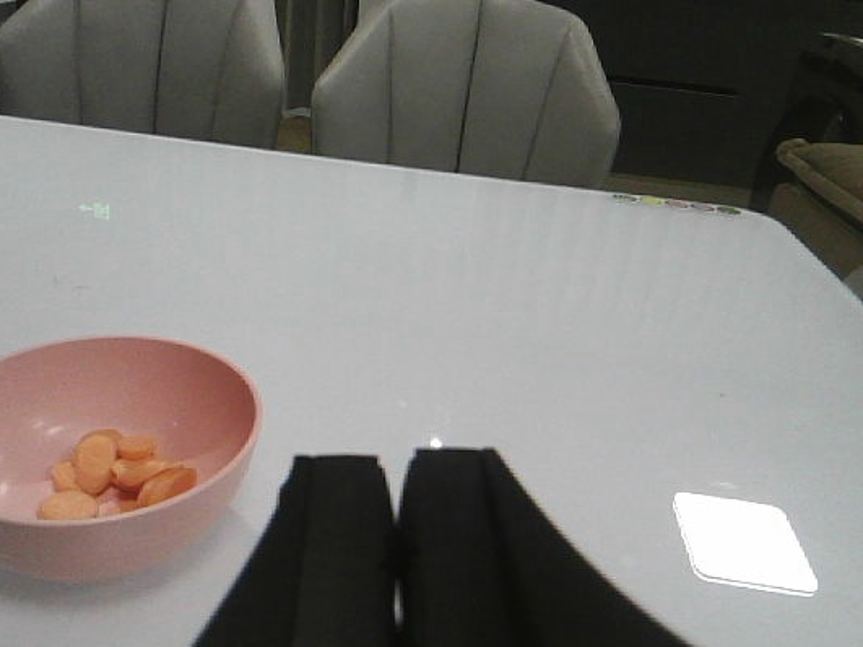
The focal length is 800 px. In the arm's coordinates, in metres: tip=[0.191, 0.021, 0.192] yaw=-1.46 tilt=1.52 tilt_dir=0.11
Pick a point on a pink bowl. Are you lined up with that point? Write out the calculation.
Pink bowl: pixel (12, 418)
Where the gripper would land, going straight down: (398, 513)
Gap right in the image ≈ -0.163 m
Gap up in the image ≈ 0.211 m
Image right, in the arm's axes = (cos(yaw), sin(yaw)) = (cos(-1.46), sin(-1.46)) = (0.111, -0.994)
Image up, in the arm's axes = (-sin(yaw), cos(yaw)) = (0.994, 0.111)
Move = gap right · image right + gap up · image up = -0.163 · (0.111, -0.994) + 0.211 · (0.994, 0.111) = (0.192, 0.185) m
Target = tip + move = (0.191, 0.021) + (0.192, 0.185) = (0.383, 0.206) m
Distance to move = √(0.192² + 0.185²) = 0.267 m
Lined up (within 0.02 m)? 0.267 ≥ 0.02, so no
